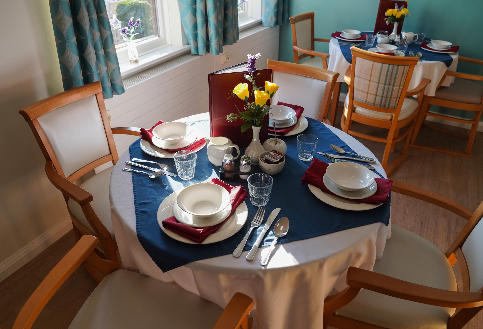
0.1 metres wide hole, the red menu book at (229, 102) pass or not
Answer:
No
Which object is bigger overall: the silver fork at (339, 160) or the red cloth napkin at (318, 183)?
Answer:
The red cloth napkin
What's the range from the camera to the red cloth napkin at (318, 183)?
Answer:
1.46 metres
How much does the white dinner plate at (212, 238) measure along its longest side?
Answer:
0.25 metres
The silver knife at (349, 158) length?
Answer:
0.22 metres
